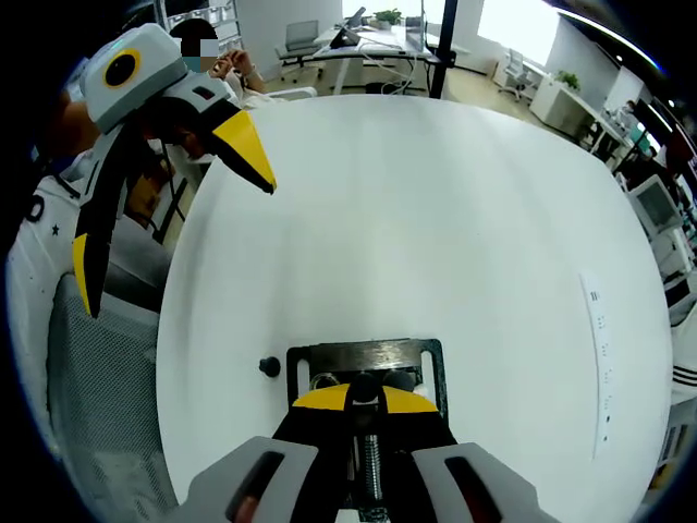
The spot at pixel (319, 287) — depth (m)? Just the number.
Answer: 0.224
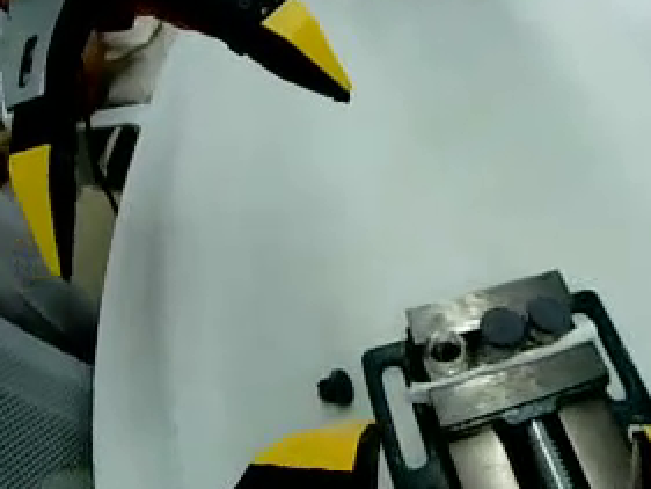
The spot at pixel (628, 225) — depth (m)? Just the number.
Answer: 0.277
